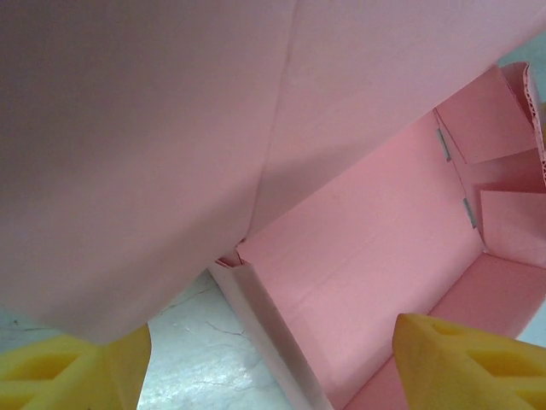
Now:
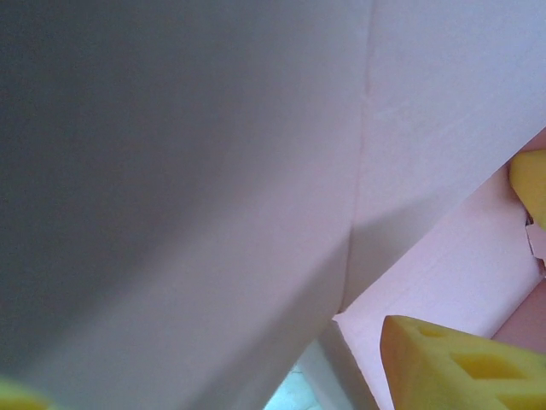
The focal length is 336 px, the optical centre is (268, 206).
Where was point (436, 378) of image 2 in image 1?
on the gripper
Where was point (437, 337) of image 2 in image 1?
on the gripper
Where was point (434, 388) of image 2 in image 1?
on the gripper
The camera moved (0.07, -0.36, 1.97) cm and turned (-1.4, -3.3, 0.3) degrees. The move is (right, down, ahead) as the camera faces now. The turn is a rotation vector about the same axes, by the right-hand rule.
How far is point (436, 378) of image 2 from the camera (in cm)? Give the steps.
Match in image 1: it moves with the camera, so can't triangulate
Depth ≈ 6.4 cm
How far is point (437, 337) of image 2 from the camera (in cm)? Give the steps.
Match in image 1: it moves with the camera, so can't triangulate
Depth ≈ 7.4 cm
